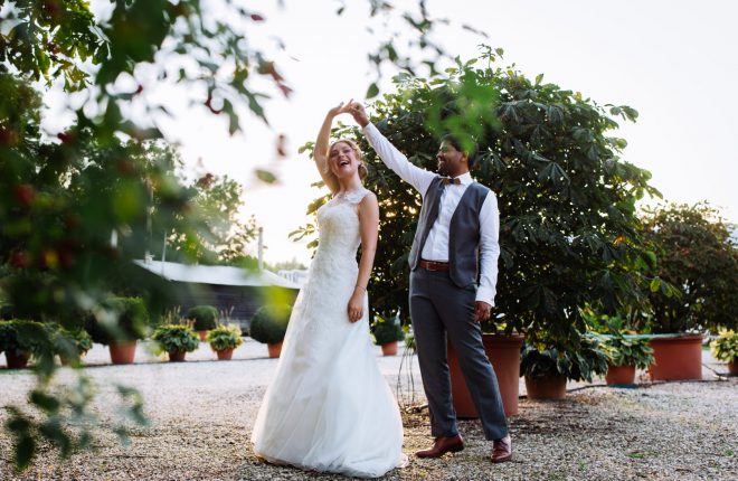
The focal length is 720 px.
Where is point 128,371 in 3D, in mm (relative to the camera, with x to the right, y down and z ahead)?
(-3877, 2114, 11602)

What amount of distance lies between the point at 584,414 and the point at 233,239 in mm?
5489

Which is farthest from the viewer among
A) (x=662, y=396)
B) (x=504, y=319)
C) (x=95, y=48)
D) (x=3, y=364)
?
(x=3, y=364)

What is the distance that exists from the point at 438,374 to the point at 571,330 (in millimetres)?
1707

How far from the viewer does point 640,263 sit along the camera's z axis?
536 cm

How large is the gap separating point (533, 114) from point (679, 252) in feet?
19.0

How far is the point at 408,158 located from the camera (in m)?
5.41

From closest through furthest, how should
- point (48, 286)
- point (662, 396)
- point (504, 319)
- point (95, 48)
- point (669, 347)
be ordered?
point (48, 286)
point (95, 48)
point (504, 319)
point (662, 396)
point (669, 347)

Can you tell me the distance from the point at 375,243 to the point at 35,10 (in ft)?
7.15

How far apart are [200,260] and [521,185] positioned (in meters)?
4.48

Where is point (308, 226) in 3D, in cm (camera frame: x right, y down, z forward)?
(-48, -11, 572)

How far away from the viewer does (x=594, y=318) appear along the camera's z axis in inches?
337

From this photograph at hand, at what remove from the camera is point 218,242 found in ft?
3.11

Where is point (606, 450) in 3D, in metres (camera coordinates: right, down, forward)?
(1.44, 1.27, 4.37)

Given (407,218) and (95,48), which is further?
(407,218)

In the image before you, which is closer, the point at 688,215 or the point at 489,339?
the point at 489,339

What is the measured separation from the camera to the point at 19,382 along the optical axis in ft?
31.7

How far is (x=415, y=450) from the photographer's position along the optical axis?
14.3 feet

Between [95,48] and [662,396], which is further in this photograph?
[662,396]

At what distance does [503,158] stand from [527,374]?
8.47ft

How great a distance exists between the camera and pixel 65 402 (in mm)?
1052

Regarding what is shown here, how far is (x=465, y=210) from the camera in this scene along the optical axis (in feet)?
13.4

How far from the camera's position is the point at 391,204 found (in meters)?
5.61
